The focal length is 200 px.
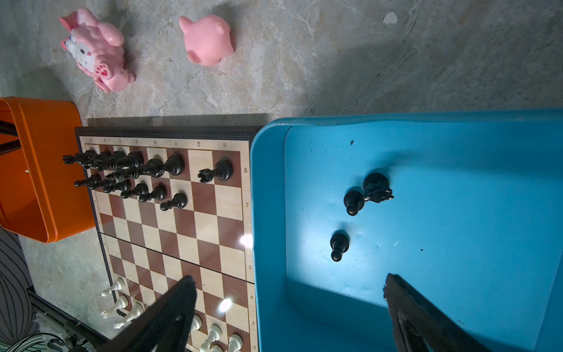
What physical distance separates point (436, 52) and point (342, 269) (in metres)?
0.167

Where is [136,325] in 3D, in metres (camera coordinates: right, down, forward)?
(-0.050, 0.046, 0.064)

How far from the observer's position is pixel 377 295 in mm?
169

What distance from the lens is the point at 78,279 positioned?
0.398 meters

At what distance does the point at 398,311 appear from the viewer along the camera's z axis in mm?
83

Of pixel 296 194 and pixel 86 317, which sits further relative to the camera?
pixel 86 317

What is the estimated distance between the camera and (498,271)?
0.439 feet

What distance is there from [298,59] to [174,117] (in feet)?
0.488

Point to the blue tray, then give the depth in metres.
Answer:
(456, 182), 0.133 metres

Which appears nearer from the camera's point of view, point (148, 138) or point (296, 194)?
point (296, 194)

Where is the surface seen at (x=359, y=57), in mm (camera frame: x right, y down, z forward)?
(50, -78, 142)

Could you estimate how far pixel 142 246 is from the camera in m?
0.262

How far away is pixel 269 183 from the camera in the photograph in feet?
0.493

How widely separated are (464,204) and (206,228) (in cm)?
22.2

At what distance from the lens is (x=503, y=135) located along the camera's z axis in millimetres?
119

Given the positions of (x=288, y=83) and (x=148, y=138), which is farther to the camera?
(x=148, y=138)

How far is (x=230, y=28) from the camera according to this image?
0.571ft

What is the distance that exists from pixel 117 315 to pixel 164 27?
458 millimetres
